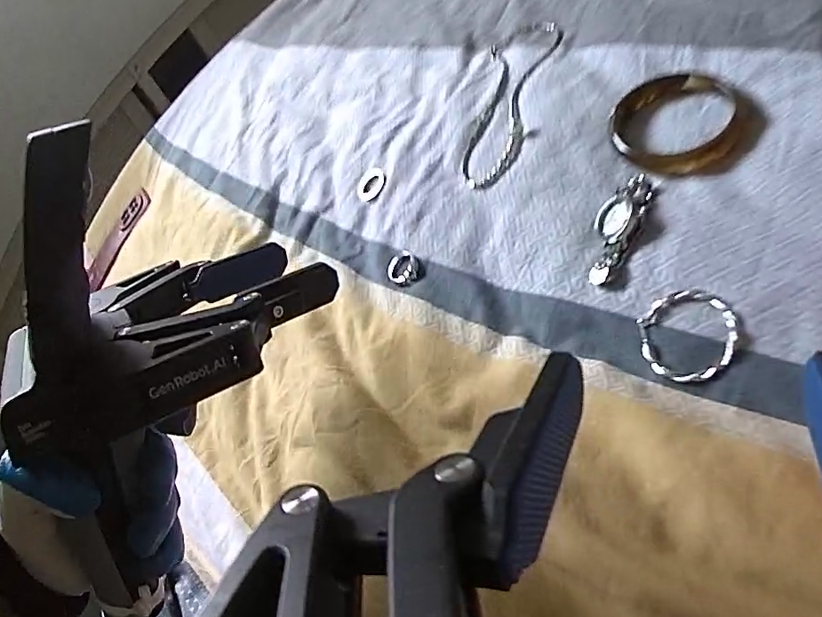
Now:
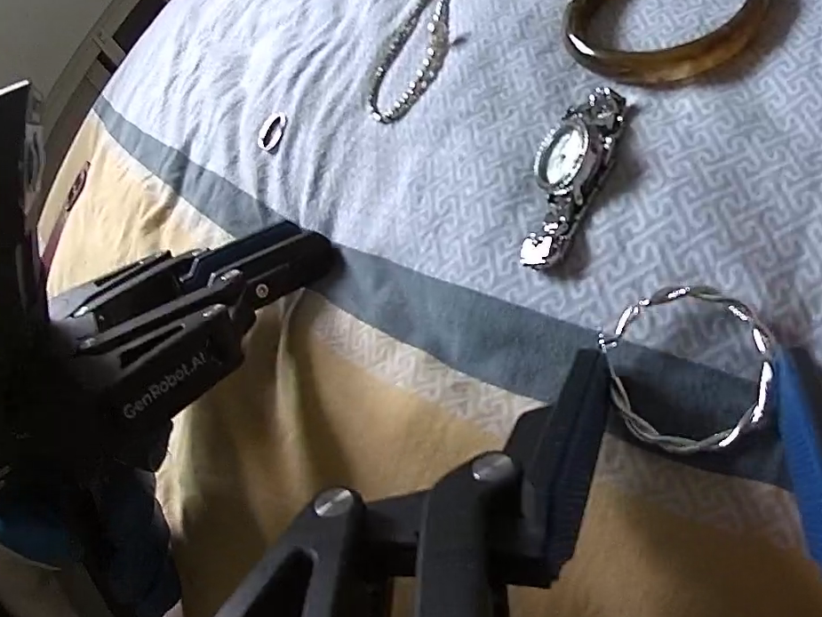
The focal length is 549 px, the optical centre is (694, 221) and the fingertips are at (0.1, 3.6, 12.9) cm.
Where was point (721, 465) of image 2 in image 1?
[702, 390]
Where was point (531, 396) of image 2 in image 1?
[595, 358]
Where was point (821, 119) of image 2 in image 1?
[775, 198]
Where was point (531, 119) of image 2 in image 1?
[590, 194]
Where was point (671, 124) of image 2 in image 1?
[682, 200]
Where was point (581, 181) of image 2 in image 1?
[626, 235]
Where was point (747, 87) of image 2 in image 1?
[730, 177]
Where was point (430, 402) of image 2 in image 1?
[528, 366]
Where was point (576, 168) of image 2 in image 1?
[623, 227]
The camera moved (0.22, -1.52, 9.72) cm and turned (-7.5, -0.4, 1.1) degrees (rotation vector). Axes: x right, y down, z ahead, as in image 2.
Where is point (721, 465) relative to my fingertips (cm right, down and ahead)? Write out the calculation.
Same point in image 1: (702, 390)
Lens distortion: significant, but it mostly cancels in the depth
Corrected for the turn = (702, 390) rotated by (7.5, 0.4, -1.1) degrees = (708, 314)
Shift in y = 314 − 465 = -151 px
Pixels from centre = 314 − 221 = 93 px
Depth = (focal length × move down − pixels from centre × move ahead) ÷ shift = (549 × (-1.52) − 93 × 9.72) ÷ (-151) = (-834.48 − 903.96) ÷ (-151) = -1738.44 ÷ (-151) = 11.5 cm
Right of the camera ≈ 0.6 cm
Down from the camera ≈ 5.5 cm
Offset = (right, down, depth) − fingertips = (0.6, 5.5, 11.5) − (0.1, 3.6, 12.9) = (0.5, 1.9, -1.4) cm
Between the fingers? maybe
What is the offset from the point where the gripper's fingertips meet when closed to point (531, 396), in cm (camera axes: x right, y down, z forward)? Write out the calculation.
Same point in image 1: (595, 358)
Lens distortion: small
Corrected for the turn = (595, 358) rotated by (7.5, 0.4, -1.1) degrees = (603, 285)
Shift in y = 285 − 396 = -111 px
Pixels from centre = 285 − 221 = 64 px
Depth = (focal length × move down − pixels from centre × move ahead) ÷ shift = (549 × (-1.52) − 64 × 9.72) ÷ (-111) = (-834.48 − 622.08) ÷ (-111) = -1456.56 ÷ (-111) = 13.1 cm
Right of the camera ≈ -4.2 cm
Down from the camera ≈ 4.5 cm
Offset = (right, down, depth) − fingertips = (-4.2, 4.5, 13.1) − (0.1, 3.6, 12.9) = (-4.3, 0.9, 0.2) cm
Between the fingers? maybe
